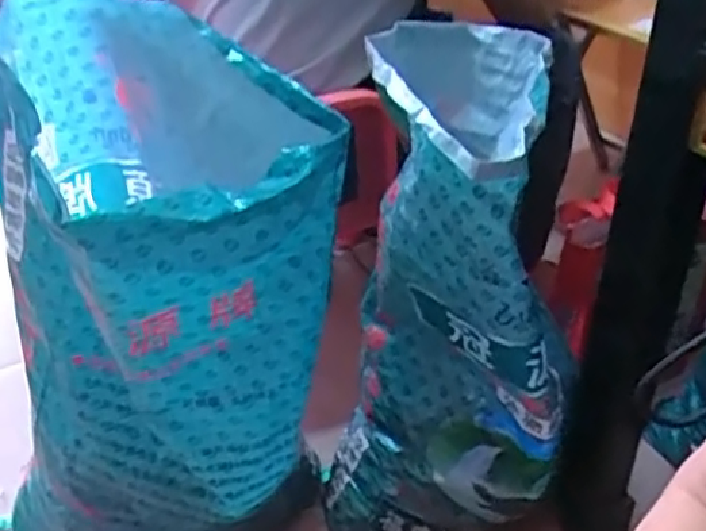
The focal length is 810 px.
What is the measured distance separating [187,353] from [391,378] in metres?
0.291

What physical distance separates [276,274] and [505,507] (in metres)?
0.406

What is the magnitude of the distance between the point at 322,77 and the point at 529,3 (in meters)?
0.310

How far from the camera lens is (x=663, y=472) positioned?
1.219m

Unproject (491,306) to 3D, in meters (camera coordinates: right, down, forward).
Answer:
(0.119, 0.035, 0.693)

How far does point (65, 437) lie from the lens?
2.788 feet

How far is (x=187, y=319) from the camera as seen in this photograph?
67.8cm

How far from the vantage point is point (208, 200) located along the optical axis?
0.625 meters

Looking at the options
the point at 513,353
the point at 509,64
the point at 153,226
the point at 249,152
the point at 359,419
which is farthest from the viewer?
the point at 359,419

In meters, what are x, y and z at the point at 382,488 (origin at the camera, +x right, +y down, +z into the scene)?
(0.036, 0.273, 0.985)

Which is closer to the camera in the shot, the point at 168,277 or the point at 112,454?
the point at 168,277

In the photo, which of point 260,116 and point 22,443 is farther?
point 22,443

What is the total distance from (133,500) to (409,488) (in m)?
0.318

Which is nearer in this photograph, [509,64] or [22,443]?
[509,64]

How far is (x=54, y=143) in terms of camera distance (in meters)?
0.865

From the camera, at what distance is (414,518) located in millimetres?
973

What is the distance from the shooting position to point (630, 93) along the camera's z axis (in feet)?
6.359

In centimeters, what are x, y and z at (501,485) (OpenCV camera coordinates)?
(16.5, 24.5, 89.1)

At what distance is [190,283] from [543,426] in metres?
0.391

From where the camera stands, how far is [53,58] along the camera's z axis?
809mm

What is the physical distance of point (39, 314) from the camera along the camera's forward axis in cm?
78.6

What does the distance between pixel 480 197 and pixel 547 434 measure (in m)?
0.315

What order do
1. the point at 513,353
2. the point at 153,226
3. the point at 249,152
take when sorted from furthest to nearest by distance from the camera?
the point at 249,152, the point at 513,353, the point at 153,226
